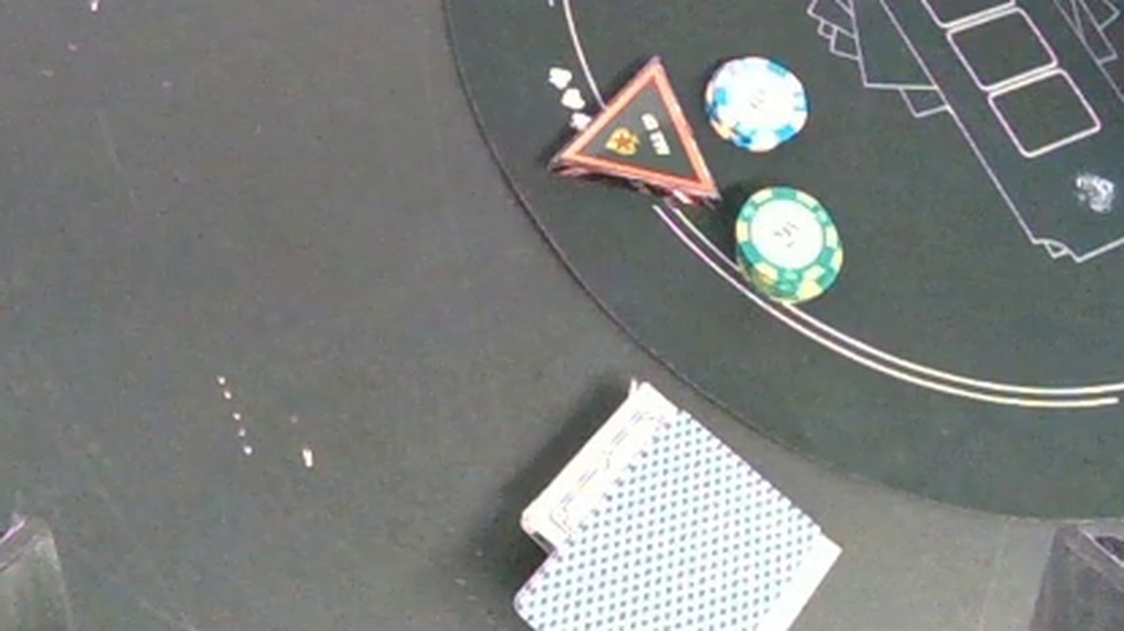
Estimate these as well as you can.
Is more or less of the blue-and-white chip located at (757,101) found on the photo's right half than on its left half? More.
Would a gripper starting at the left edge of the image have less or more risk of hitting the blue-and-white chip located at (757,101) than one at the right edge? Less.
